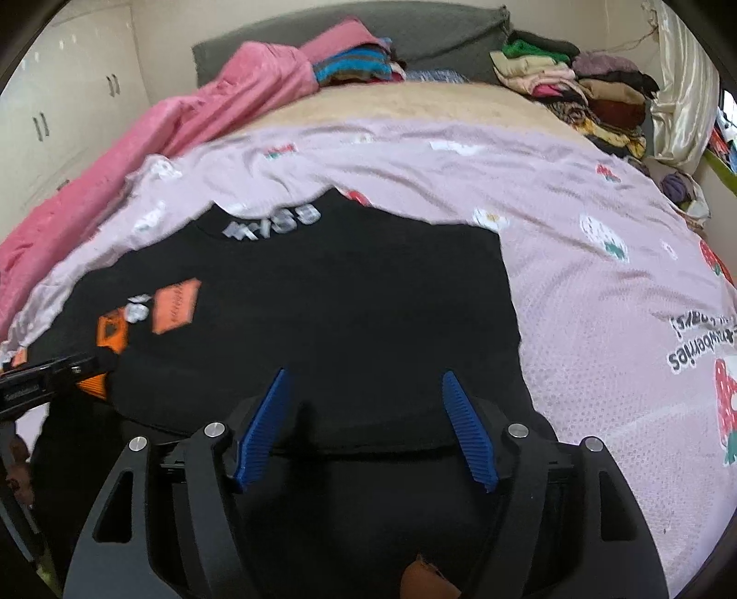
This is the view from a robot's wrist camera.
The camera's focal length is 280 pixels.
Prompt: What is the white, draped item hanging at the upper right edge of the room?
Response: A curtain

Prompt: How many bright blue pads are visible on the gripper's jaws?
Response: Two blue pads

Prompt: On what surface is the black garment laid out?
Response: The black garment is laid out on a bed covered with a pale pink printed sheet.

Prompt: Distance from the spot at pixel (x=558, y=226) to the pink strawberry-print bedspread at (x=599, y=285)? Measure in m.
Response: 0.084 meters

